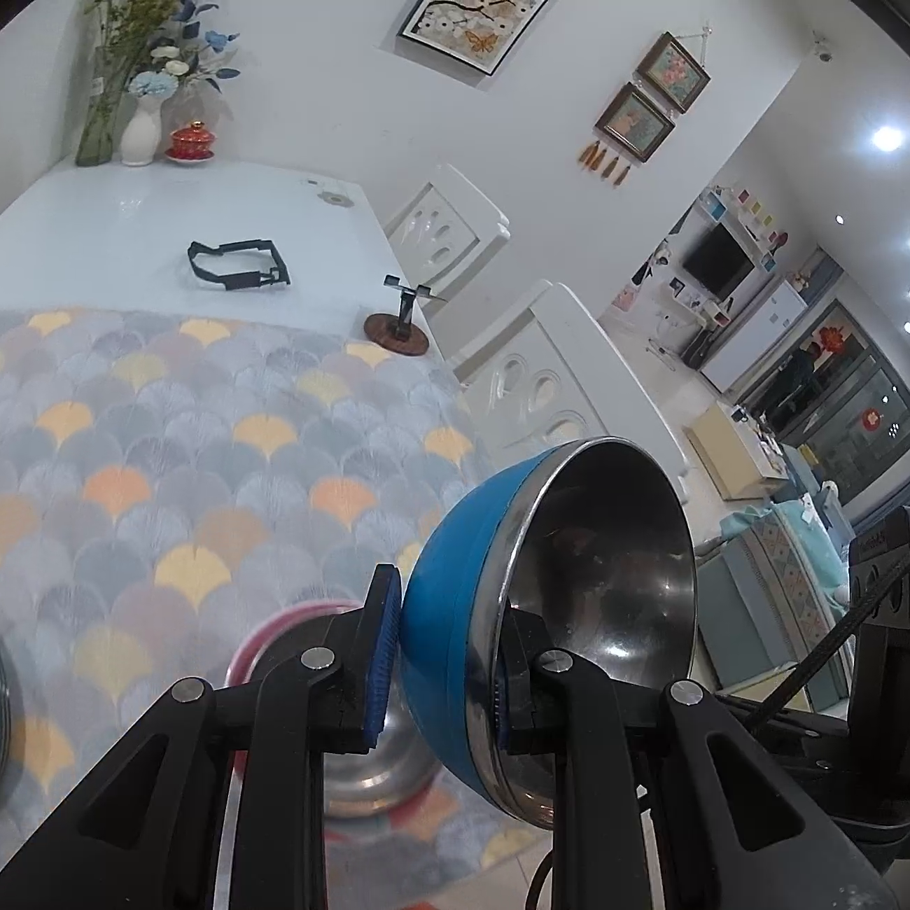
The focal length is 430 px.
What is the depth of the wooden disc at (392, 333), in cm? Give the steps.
True span ≈ 9.2 cm
Edge pixels: (365, 320), (427, 350)
Span in the image = √((427 − 365)² + (350 − 320)²) = 69 px
Depth = focal length × true span ÷ span in the image = 430 × 9.2 ÷ 69 = 57.3 cm
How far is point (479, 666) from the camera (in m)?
0.077
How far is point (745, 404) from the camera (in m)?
4.159
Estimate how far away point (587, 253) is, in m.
1.311
